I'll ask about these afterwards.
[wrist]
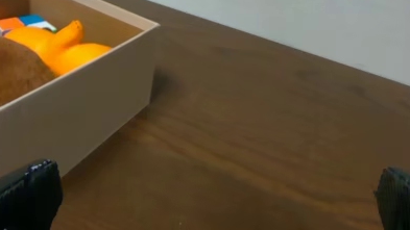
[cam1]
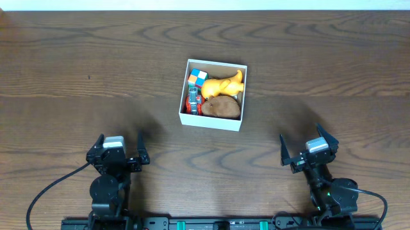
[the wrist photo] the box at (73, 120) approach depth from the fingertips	0.15 m.
